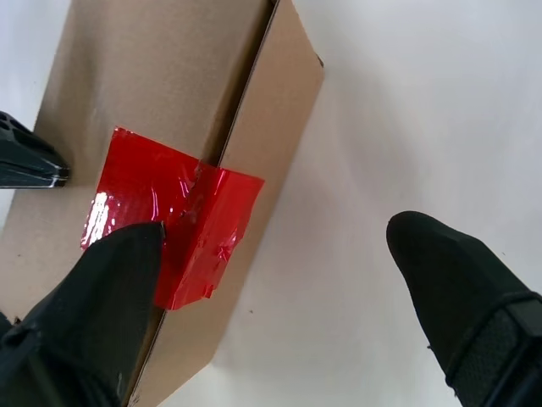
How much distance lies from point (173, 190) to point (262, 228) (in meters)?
0.062

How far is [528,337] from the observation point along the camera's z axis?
0.179 ft

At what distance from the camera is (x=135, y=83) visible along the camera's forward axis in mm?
117

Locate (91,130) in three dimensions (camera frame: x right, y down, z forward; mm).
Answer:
(-67, -27, 127)

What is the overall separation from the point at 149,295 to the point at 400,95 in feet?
0.398

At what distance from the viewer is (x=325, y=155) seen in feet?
0.492

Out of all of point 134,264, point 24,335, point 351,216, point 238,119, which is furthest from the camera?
point 351,216

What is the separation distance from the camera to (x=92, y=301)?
6.1cm

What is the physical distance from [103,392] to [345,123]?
129 millimetres

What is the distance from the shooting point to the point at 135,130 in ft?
0.383

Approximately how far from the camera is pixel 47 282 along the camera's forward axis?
0.450 feet

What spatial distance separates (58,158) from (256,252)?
9.4 cm

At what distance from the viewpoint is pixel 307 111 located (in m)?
0.150

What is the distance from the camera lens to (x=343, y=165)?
0.146 metres

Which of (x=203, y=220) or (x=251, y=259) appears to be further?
(x=251, y=259)

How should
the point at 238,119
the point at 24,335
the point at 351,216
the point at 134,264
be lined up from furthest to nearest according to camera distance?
the point at 351,216, the point at 238,119, the point at 134,264, the point at 24,335

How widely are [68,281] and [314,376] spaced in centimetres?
12.3

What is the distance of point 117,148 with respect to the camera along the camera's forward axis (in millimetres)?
115

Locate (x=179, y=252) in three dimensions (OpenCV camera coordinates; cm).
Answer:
(-2.7, 1.6, 10.3)

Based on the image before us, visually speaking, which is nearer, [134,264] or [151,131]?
[134,264]

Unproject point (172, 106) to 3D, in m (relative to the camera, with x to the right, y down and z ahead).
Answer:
(-0.030, -0.031, 0.109)

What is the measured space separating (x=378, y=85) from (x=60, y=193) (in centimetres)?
13.9
